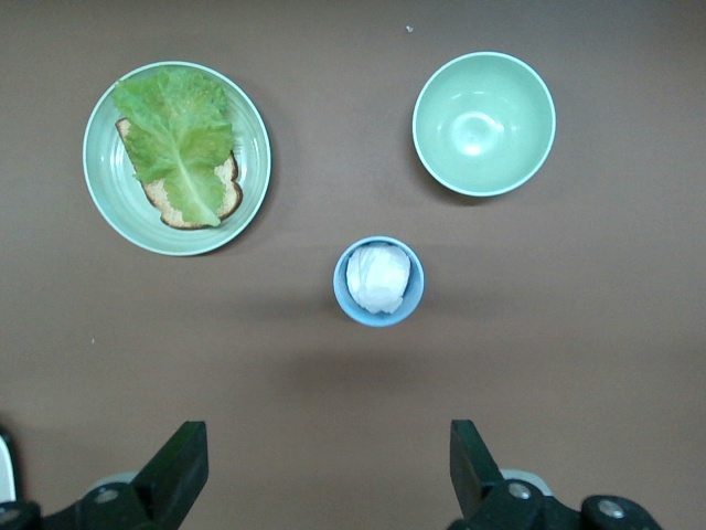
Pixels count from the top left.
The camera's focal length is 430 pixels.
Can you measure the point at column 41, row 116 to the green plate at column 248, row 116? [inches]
9.3 inches
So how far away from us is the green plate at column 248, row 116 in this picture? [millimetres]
451 millimetres
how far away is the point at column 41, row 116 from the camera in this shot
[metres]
0.468 metres
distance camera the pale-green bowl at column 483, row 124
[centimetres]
44.4 centimetres
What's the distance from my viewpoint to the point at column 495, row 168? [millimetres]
441 millimetres
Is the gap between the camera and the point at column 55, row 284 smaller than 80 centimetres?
yes
